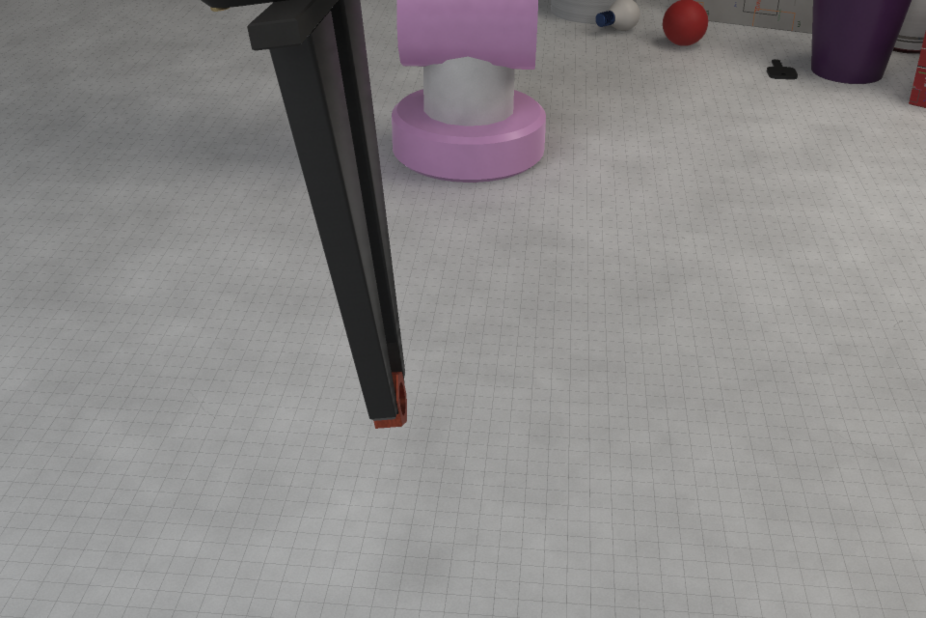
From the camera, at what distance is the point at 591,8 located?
3.628 ft

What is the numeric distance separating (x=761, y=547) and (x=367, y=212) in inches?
10.21

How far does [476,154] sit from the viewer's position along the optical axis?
2.560 feet

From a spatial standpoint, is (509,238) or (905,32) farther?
(905,32)

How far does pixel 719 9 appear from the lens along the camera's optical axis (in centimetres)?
111.5

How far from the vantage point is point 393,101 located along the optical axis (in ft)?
3.044

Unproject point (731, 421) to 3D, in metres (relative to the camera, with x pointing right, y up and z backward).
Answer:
(0.136, -0.057, -0.559)

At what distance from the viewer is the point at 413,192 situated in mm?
780

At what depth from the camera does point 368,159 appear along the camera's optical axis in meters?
0.320

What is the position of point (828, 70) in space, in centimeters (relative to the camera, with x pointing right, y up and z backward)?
(32.3, 21.0, -97.8)

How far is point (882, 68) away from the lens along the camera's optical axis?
973 millimetres

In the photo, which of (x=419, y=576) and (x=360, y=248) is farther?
(x=419, y=576)

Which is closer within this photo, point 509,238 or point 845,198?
point 509,238

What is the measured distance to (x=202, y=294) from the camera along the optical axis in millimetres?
659

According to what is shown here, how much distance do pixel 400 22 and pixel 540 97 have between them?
8.75 inches

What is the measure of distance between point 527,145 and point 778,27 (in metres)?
0.439

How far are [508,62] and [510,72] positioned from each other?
2.2 centimetres
